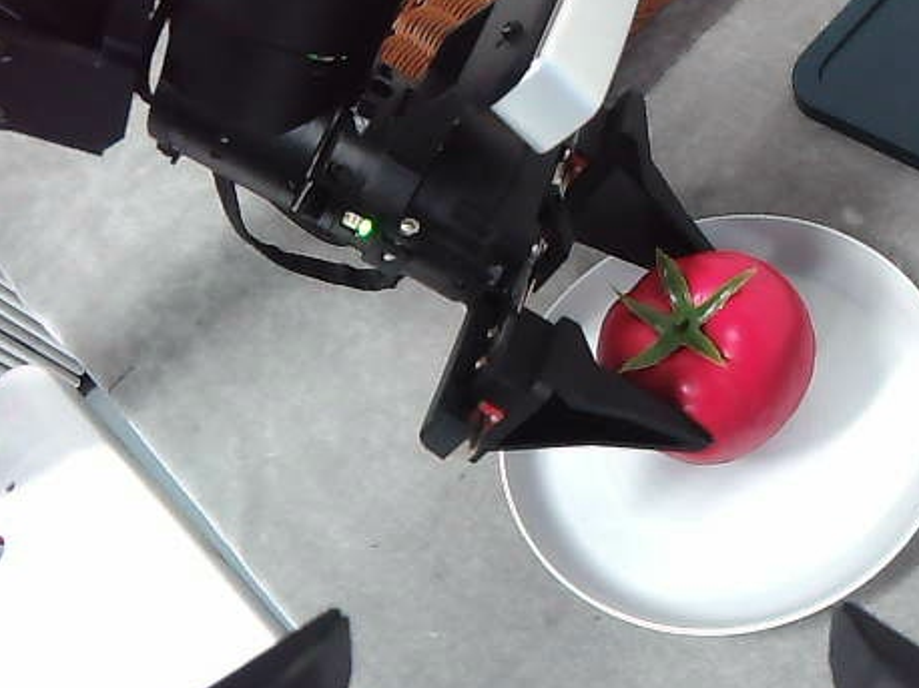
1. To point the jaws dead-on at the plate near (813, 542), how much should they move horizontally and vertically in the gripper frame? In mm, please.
right: 85, then down: 96
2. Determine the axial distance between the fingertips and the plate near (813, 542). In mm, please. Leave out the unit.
199
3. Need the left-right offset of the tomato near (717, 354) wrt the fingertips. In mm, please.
right: 43
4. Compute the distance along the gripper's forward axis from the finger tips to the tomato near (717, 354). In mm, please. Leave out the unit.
193
